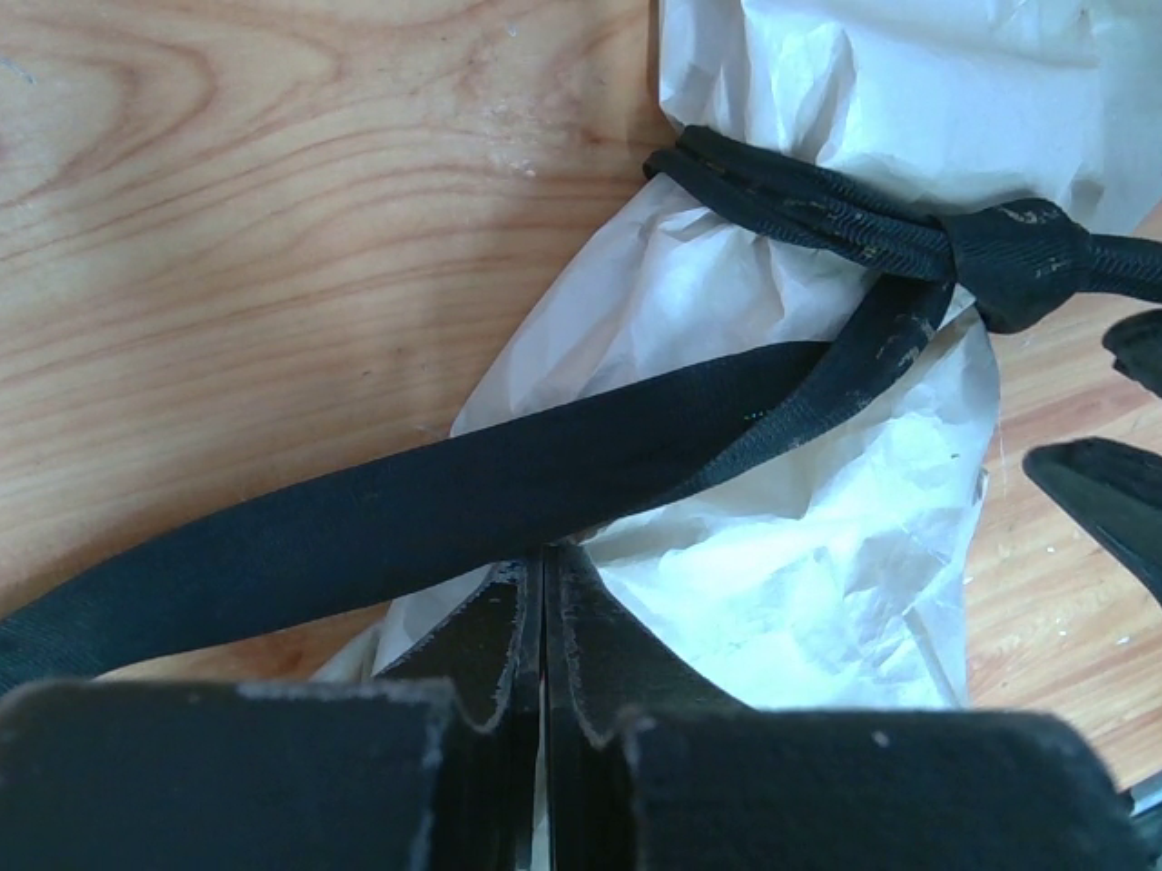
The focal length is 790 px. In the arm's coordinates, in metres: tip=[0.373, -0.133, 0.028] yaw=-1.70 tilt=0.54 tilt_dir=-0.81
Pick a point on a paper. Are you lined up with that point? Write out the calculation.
Paper: at (977, 104)
Where the gripper would land: (514, 487)
Offset right in the picture ≈ 0.054 m
Offset up in the picture ≈ 0.078 m
Picture right, in the arm's axes = (cos(yaw), sin(yaw)) = (cos(-1.70), sin(-1.70)) = (-0.129, -0.992)
Picture up, in the arm's axes = (-sin(yaw), cos(yaw)) = (0.992, -0.129)
Move = offset right × picture right + offset up × picture up = 0.054 × (-0.129, -0.992) + 0.078 × (0.992, -0.129) = (0.070, -0.064) m
Goal = tip + move = (0.373, -0.133) + (0.070, -0.064) = (0.443, -0.197) m
Length of the move = √(0.070² + (-0.064)²) = 0.095 m
Lined up (within 0.02 m)? 0.095 ≥ 0.02, so no
